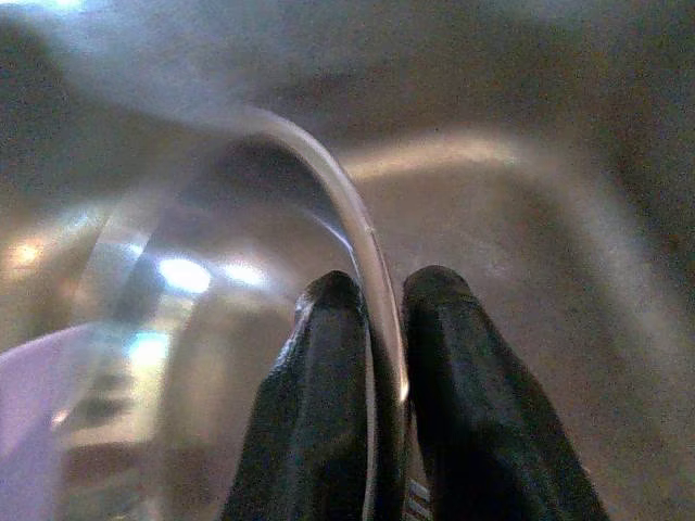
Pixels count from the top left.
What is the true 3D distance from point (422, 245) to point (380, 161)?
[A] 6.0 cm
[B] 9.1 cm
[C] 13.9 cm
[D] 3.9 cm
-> [A] 6.0 cm
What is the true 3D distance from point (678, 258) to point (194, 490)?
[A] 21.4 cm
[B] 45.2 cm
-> [A] 21.4 cm
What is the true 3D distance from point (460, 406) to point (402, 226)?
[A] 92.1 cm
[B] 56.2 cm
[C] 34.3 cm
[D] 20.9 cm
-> [D] 20.9 cm
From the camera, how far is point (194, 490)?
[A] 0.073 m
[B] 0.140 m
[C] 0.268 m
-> [B] 0.140 m
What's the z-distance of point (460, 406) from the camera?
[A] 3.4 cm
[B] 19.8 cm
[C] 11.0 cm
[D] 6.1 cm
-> [D] 6.1 cm
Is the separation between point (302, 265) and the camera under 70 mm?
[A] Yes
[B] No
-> [B] No
